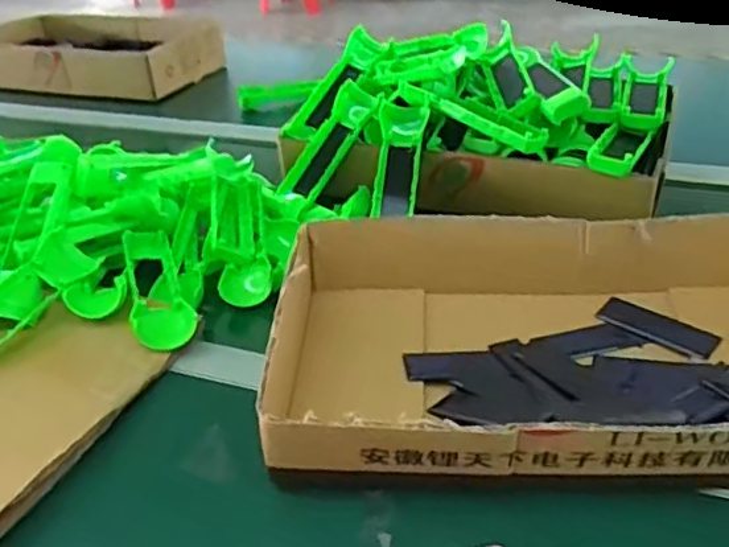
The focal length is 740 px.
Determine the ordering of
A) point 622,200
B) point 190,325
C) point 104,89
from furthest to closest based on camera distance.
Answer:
1. point 104,89
2. point 622,200
3. point 190,325

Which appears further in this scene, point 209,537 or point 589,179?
point 589,179

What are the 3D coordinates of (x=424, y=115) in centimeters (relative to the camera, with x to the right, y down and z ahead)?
(6.3, -16.4, 77.2)

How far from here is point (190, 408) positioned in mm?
571

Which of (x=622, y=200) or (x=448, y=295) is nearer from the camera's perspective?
(x=448, y=295)

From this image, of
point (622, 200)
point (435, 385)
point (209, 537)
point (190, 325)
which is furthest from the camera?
point (622, 200)

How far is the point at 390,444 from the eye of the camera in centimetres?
45.3

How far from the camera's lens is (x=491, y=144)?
0.762m

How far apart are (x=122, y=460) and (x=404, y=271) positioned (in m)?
0.273

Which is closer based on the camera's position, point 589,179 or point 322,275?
point 322,275

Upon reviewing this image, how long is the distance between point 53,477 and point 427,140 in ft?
1.565

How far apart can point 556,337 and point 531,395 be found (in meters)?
0.075

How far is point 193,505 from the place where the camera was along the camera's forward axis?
0.503 metres

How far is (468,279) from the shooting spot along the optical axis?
2.123ft

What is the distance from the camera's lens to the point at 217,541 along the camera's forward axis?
483mm

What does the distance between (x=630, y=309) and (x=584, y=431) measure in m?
0.215

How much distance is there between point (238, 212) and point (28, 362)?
0.264 meters

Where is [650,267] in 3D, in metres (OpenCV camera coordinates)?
(0.238, -0.005, 0.617)

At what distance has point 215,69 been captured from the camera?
4.394ft

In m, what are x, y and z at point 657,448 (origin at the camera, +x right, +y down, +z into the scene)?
(0.171, 0.102, 0.433)

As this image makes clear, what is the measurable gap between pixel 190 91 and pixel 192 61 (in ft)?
0.173

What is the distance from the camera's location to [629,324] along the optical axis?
1.988ft

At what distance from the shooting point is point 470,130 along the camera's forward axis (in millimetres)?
771
